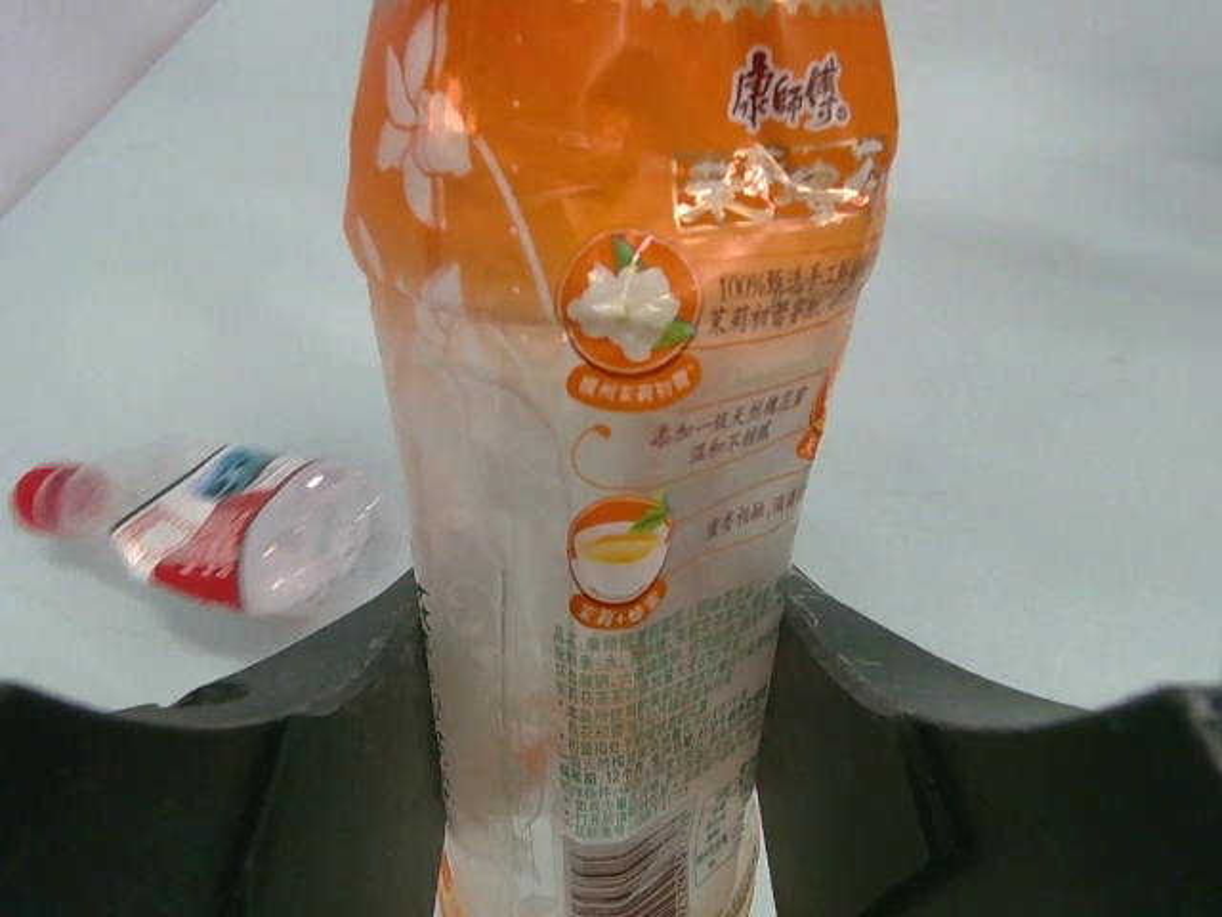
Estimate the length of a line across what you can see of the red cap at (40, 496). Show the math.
True size ≈ 2.9 cm
Edges: (30, 527), (51, 464)
Size in pixels = sqrt((51 - 30)^2 + (527 - 464)^2) = 66 px
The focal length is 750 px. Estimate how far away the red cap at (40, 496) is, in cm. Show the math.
Distance from the camera = focal length * true size / size in pixels = 750 * 2.9 / 66 = 33.0 cm
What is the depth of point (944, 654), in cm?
26.0
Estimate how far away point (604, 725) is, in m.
0.092
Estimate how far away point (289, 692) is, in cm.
7.6
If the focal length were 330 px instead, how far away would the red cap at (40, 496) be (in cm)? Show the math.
Distance from the camera = focal length * true size / size in pixels = 330 * 2.9 / 66 = 14.5 cm
